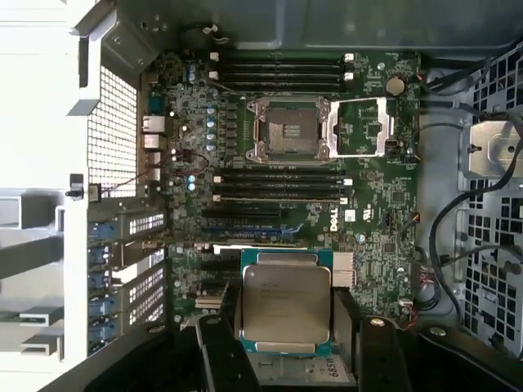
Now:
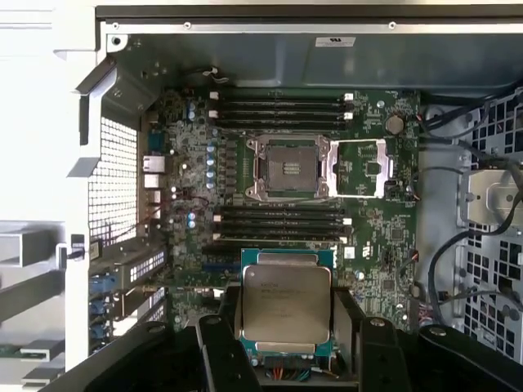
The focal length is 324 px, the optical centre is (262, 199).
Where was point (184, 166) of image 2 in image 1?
[184, 128]
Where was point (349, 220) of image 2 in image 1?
[350, 181]
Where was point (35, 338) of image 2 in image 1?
[34, 305]
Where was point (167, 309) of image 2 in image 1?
[167, 273]
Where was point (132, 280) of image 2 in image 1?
[132, 233]
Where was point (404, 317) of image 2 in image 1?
[406, 279]
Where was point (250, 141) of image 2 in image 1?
[250, 104]
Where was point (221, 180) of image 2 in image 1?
[222, 143]
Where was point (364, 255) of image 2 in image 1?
[365, 218]
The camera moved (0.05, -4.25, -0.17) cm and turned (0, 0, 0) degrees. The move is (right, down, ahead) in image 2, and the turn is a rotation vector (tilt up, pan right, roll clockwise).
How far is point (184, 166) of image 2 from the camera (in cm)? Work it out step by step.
Match in image 1: (184, 128)
Lens distortion: small
Without the rotation = (184, 128) rotated by (0, 0, 0) degrees = (184, 128)
Parallax in y = 128 - 166 = -38 px
Pixels from centre = 128 - 199 = -71 px
Depth = (focal length * move down - pixels from centre * move ahead) / parallax = (324 * (-4.25) - (-71) * (-0.17)) / (-38) = (-1377 - 12.07) / (-38) = -1389.07 / (-38) = 36.6 cm
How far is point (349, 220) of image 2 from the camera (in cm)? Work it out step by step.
Match in image 1: (350, 181)
Lens distortion: small
Without the rotation = (350, 181) rotated by (0, 0, 0) degrees = (350, 181)
Parallax in y = 181 - 220 = -39 px
Pixels from centre = 181 - 199 = -18 px
Depth = (focal length * move down - pixels from centre * move ahead) / parallax = (324 * (-4.25) - (-18) * (-0.17)) / (-39) = (-1377 - 3.06) / (-39) = -1380.06 / (-39) = 35.4 cm
